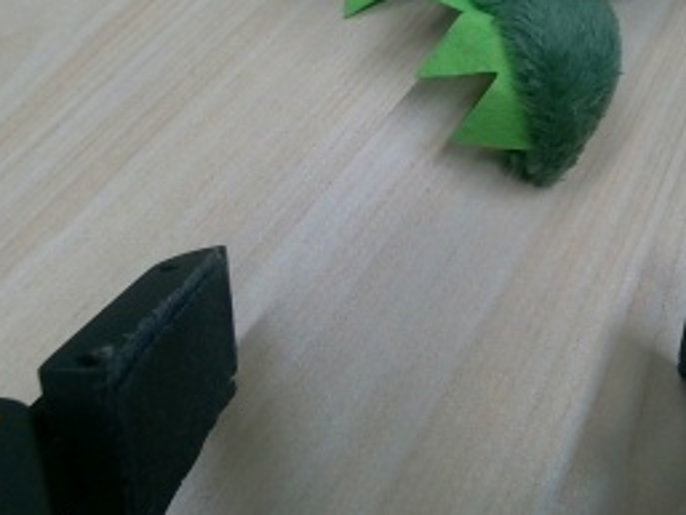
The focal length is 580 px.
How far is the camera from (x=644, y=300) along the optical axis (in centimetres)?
10.3

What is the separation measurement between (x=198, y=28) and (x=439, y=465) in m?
0.117

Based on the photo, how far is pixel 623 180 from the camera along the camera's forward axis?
11.5cm

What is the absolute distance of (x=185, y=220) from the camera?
0.121m

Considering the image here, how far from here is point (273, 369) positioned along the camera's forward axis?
0.346 ft

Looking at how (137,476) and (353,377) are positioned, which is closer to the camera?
(137,476)

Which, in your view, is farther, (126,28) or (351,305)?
(126,28)

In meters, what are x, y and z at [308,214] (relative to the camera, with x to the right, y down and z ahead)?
(-0.007, -0.009, 0.119)

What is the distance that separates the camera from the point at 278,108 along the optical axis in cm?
13.3

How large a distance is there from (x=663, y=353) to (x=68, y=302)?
0.110 meters

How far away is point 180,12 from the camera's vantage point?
15.0 centimetres

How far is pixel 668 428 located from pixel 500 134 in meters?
0.061

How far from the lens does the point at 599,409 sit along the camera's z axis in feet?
0.314

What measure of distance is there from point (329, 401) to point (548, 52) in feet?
0.246

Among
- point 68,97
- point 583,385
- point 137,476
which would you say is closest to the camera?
point 137,476

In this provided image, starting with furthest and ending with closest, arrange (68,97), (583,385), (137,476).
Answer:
1. (68,97)
2. (583,385)
3. (137,476)

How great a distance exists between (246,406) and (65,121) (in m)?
0.080

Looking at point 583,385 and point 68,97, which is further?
point 68,97

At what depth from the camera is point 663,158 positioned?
117 millimetres

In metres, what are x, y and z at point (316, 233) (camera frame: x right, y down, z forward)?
(-0.005, -0.005, 0.117)

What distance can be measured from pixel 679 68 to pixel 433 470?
0.108 meters

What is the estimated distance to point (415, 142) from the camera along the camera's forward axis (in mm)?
125

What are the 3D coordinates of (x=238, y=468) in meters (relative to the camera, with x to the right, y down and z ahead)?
(-0.017, 0.035, 0.098)
